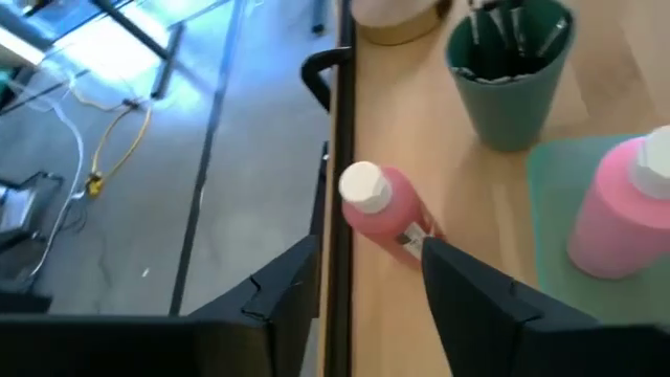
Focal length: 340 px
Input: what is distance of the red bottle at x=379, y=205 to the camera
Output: Somewhere near 20.9 centimeters.
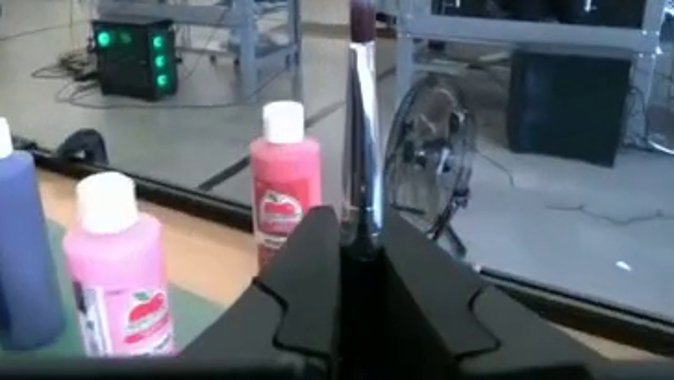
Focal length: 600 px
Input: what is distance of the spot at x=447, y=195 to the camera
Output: Somewhere near 188.3 centimeters.
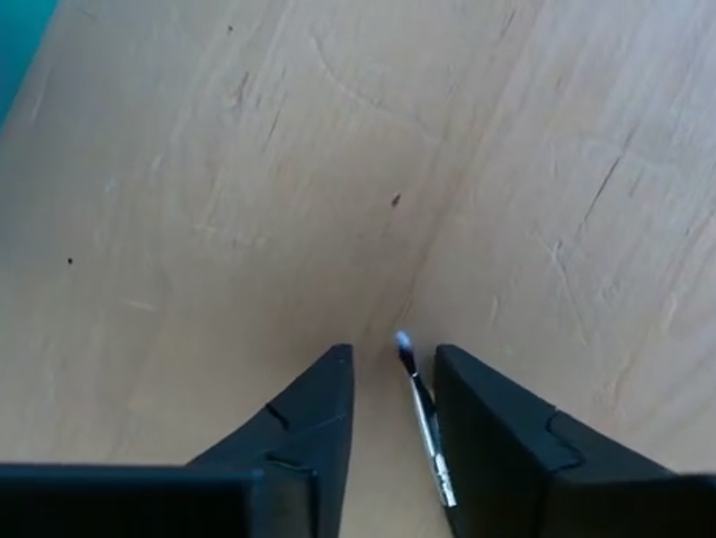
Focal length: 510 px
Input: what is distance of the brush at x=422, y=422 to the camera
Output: Somewhere near 10.2 centimeters.
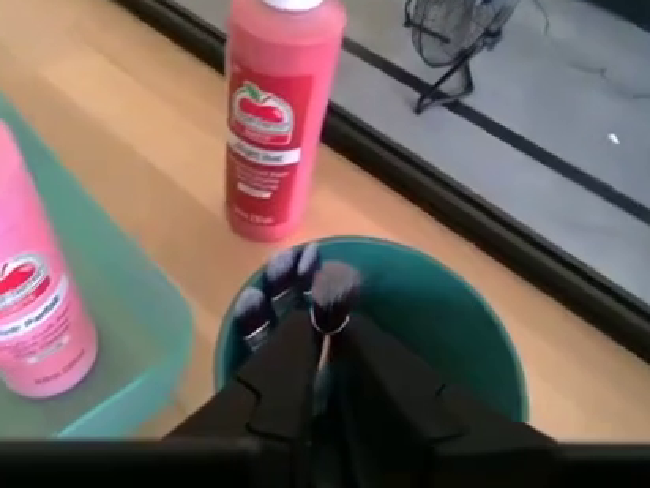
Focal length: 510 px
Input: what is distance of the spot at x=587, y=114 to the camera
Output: Somewhere near 189.4 centimeters.
